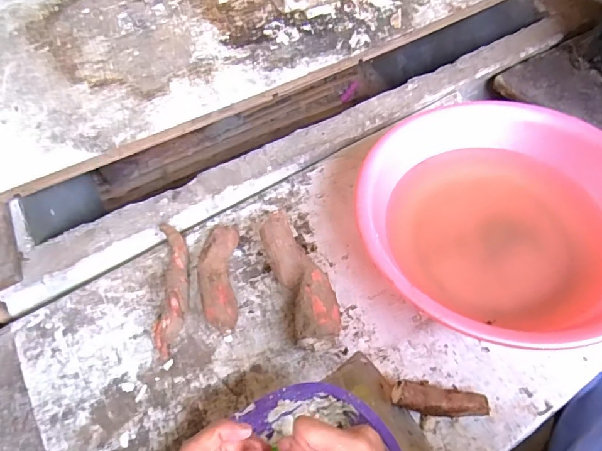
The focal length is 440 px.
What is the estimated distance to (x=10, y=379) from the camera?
2.103 ft

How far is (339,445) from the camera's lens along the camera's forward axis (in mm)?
311

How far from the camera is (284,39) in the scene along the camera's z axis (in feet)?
3.34

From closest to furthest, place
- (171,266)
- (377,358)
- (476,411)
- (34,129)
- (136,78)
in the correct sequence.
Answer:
(476,411) → (377,358) → (171,266) → (34,129) → (136,78)

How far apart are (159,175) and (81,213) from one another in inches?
17.68

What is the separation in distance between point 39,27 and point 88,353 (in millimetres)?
877

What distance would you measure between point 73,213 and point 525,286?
100.4cm

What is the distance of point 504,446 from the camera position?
0.52 m

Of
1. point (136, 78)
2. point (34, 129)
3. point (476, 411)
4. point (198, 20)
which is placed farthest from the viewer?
point (198, 20)

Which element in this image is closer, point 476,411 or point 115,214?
point 476,411

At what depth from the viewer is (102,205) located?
1.57m

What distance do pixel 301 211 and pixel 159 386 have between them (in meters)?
0.35

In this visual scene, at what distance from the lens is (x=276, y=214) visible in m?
0.67

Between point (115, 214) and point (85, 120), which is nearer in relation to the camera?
point (115, 214)

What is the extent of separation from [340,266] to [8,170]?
606 mm

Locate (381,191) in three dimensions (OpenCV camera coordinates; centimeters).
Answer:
(12.1, -5.1, 65.9)

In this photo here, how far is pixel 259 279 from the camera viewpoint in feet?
2.28

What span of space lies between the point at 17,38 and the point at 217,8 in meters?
0.47

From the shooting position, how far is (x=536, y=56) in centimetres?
91.9

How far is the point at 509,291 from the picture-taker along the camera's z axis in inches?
24.93

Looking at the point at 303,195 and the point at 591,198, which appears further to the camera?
the point at 303,195

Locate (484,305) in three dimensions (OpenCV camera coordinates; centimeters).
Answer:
(26.5, 11.6, 61.5)

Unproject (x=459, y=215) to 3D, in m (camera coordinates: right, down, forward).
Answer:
(0.256, -0.016, 0.697)
